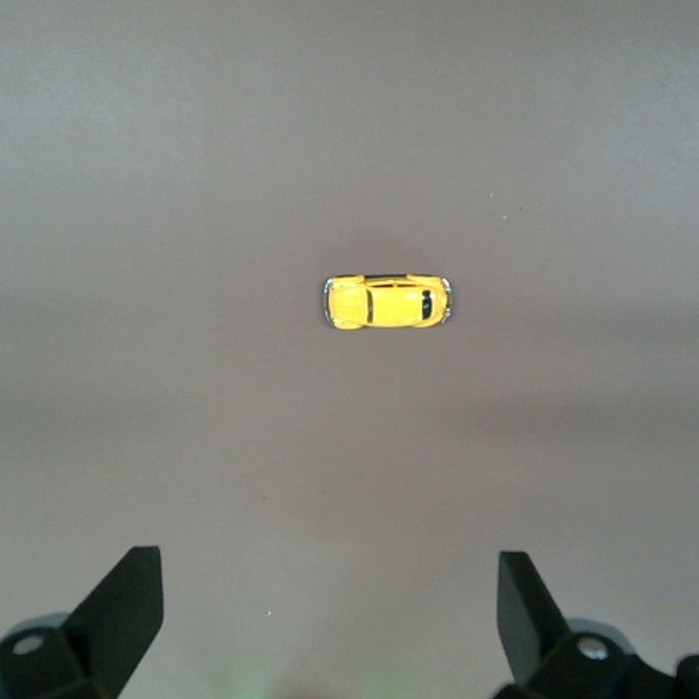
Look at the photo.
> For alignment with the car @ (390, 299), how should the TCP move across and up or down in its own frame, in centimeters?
right by 2.9 cm, up by 6.8 cm
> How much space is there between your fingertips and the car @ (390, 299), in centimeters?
34.2 cm
